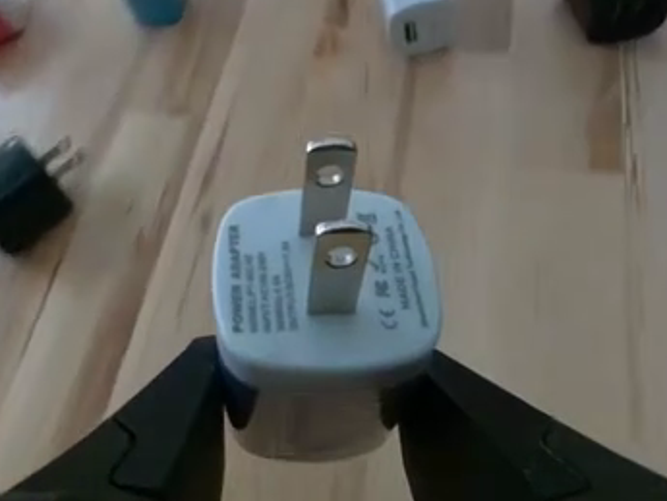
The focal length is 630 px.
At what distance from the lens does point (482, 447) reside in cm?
7.5

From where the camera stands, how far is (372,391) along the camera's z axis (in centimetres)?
8.0

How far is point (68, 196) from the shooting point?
0.923 feet

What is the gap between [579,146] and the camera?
10.43 inches

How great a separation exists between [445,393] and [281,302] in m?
0.026

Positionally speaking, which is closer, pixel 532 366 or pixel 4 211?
pixel 532 366

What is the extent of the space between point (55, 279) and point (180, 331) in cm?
6.6

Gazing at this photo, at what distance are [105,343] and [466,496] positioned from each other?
0.632ft

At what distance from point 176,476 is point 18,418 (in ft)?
0.654

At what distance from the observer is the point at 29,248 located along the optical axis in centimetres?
26.7

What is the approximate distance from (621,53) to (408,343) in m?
0.258

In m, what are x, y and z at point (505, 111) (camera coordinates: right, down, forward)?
(0.072, -0.059, 0.279)

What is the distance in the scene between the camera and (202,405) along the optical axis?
77 millimetres

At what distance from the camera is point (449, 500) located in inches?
3.28

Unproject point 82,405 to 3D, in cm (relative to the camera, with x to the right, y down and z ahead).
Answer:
(-9.6, 5.9, 22.6)

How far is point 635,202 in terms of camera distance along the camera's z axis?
0.249 metres

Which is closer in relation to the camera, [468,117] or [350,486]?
[350,486]

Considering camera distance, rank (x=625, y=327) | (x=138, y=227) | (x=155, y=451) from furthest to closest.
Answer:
(x=138, y=227)
(x=625, y=327)
(x=155, y=451)

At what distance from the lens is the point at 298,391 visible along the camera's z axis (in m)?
0.077

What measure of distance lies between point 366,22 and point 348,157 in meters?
0.261

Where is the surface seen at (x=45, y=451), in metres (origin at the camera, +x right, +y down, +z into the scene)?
(-0.107, 0.075, 0.217)

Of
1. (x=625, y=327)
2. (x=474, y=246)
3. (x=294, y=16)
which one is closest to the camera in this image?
(x=625, y=327)
